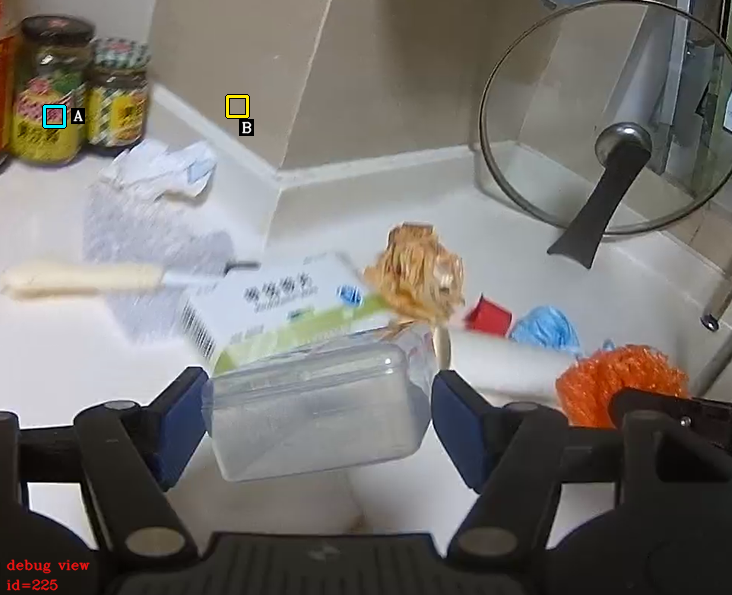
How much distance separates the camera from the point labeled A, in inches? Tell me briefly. The point labeled A sits about 15.3 inches away.
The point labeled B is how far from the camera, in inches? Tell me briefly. It's about 16.9 inches away.
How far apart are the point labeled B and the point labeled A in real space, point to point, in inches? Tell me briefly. About 6.0 inches apart.
